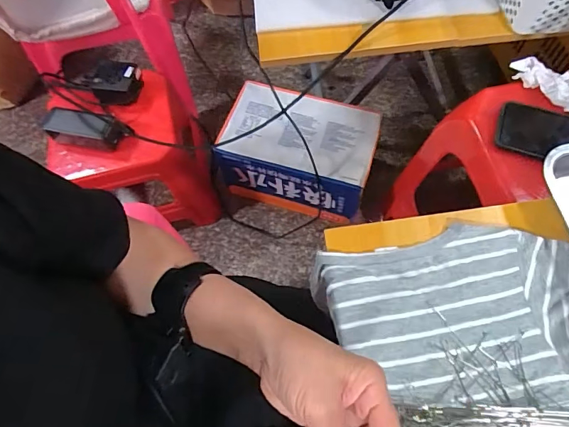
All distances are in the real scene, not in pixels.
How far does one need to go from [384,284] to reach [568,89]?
0.436m

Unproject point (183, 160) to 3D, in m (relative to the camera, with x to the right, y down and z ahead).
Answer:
(-0.198, -0.107, 0.824)

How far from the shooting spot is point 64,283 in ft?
0.900

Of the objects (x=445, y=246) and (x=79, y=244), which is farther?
(x=445, y=246)

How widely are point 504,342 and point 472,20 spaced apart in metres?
0.475

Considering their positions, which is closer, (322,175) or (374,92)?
(322,175)

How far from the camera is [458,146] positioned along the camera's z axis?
0.639 m

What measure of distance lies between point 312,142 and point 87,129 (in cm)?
44.2

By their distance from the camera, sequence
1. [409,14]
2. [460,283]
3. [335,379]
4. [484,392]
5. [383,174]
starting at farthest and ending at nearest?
[383,174] > [409,14] > [460,283] > [484,392] > [335,379]

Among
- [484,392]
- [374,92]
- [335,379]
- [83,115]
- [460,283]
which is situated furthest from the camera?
[374,92]

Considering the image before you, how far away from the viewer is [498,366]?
368mm

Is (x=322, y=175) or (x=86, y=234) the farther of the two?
(x=322, y=175)

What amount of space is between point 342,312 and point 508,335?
0.502ft

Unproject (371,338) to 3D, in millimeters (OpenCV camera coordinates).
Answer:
(81, 114, 384)

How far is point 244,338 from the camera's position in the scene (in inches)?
12.95

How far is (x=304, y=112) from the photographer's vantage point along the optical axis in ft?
2.976

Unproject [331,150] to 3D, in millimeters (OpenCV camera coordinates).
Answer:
(103, -137, 879)

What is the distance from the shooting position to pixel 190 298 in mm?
351

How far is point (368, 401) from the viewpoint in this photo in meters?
0.299

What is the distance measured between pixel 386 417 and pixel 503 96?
489mm

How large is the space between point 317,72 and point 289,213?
0.460 m

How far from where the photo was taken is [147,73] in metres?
0.870

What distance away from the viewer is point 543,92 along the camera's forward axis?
56.9cm
